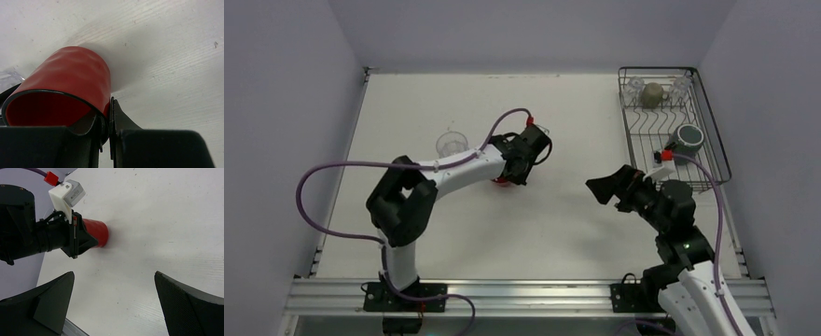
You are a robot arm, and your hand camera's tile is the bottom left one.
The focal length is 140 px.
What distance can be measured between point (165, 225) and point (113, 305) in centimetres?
23.3

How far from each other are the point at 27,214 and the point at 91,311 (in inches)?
12.28

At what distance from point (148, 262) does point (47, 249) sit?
0.705 ft

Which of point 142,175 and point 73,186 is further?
point 142,175

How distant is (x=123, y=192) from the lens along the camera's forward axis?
0.429 metres

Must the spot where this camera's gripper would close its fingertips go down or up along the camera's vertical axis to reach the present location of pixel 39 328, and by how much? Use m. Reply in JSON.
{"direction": "down", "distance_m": 0.026}

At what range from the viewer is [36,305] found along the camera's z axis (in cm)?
7.8

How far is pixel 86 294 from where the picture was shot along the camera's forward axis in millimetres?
439

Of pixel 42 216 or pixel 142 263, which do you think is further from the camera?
pixel 42 216

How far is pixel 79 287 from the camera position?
18.71 inches

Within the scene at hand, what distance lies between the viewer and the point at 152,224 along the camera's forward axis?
33.1cm

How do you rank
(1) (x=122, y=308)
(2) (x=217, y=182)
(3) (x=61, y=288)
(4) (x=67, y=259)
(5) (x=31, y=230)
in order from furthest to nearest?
(4) (x=67, y=259)
(1) (x=122, y=308)
(2) (x=217, y=182)
(5) (x=31, y=230)
(3) (x=61, y=288)

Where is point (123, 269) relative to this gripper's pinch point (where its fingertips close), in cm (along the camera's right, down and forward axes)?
(2.5, 2.3, 21.0)

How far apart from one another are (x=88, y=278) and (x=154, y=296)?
231 mm

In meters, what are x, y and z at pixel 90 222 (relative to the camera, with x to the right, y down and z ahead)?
(-0.068, -0.087, 0.379)

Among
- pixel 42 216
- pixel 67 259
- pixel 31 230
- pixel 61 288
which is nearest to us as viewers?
pixel 61 288

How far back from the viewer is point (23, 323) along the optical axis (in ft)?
0.217

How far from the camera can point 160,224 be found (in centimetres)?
31.5

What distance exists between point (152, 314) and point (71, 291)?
0.206m

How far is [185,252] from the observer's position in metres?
0.265

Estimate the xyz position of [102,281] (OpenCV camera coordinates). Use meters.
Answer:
(-0.035, 0.080, 0.403)

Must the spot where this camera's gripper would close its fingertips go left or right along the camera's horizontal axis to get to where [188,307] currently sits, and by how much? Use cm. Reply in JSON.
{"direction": "right", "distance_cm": 4.6}

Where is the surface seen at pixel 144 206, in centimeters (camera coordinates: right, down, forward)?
(7.8, -12.4, 35.9)

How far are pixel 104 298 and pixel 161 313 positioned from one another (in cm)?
16.6

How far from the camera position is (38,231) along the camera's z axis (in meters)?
0.242

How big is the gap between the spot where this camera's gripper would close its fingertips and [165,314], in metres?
0.065

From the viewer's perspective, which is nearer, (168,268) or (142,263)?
(168,268)
